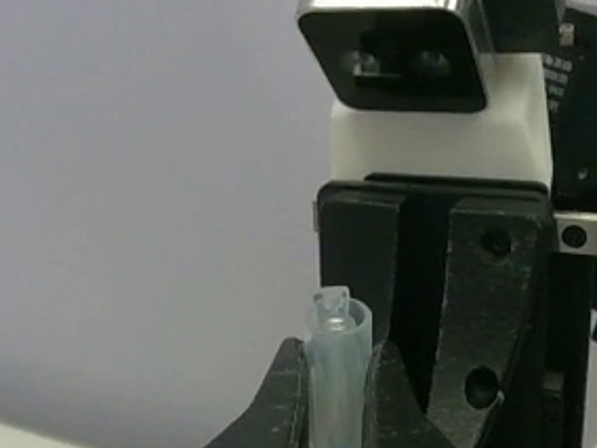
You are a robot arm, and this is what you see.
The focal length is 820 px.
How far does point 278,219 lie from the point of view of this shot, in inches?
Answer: 29.5 inches, roughly.
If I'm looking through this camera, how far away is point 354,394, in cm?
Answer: 12.9 centimeters or so.
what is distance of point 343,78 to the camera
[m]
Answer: Looks like 0.205 meters.
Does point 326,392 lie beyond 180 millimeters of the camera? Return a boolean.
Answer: False
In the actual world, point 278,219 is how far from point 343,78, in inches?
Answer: I get 21.5 inches.
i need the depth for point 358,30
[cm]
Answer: Its depth is about 18.7 centimeters.
